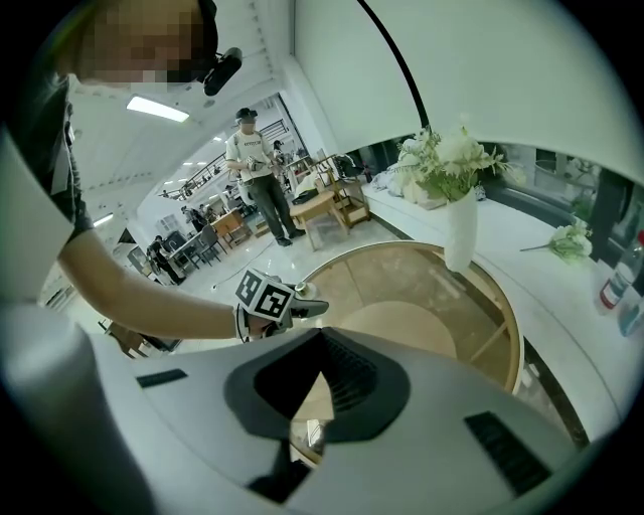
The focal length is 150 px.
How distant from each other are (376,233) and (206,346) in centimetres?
208.5

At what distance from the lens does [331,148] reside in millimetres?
2038

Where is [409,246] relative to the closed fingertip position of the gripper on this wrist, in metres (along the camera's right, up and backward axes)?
(0.297, 0.078, -0.362)

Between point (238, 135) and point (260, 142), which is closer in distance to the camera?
point (238, 135)

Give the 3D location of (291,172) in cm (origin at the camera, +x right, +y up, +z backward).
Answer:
(-72.4, 191.2, -325.5)

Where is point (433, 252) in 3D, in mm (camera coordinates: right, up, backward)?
(339, 4, -405)

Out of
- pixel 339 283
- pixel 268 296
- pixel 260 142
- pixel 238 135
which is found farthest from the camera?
pixel 260 142

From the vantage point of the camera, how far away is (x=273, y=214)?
1.97m

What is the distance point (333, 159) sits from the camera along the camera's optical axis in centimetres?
133.7

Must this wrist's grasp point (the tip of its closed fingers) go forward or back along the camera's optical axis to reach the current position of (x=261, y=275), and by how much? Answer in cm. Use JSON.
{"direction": "forward", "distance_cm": 14.0}

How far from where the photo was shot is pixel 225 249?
11.774ft

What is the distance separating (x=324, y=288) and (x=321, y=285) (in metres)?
0.02

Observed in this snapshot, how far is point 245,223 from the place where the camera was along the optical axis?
3.50 metres

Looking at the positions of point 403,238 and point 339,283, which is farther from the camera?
point 403,238

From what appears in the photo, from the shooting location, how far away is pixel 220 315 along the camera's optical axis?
9.43 inches

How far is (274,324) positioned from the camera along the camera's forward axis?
0.891 feet

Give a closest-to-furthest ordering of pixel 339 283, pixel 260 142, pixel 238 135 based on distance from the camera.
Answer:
1. pixel 339 283
2. pixel 238 135
3. pixel 260 142

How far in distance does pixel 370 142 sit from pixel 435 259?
1345mm

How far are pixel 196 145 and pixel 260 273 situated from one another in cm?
503.1

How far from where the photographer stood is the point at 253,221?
406.4 centimetres

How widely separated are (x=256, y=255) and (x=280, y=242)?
21.73 inches

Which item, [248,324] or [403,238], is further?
[403,238]

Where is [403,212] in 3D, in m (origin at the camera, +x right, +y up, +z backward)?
(0.569, 0.295, -0.980)

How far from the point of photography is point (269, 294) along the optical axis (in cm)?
24.2

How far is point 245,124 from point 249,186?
0.76 metres

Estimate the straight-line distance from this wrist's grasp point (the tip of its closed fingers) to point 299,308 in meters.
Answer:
0.20

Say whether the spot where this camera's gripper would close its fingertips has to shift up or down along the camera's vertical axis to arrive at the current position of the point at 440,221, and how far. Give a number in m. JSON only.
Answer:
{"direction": "up", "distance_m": 0.217}
